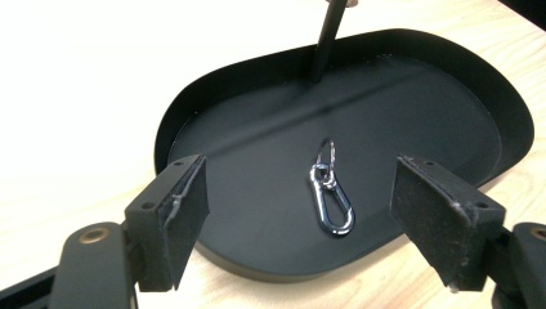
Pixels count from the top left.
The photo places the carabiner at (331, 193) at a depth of 18.8 centimetres.
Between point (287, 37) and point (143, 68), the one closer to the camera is point (143, 68).
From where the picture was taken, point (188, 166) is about 9.1 centimetres away.
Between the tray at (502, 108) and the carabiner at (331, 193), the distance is 18.6 centimetres.
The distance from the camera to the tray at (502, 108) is 24.4 centimetres.
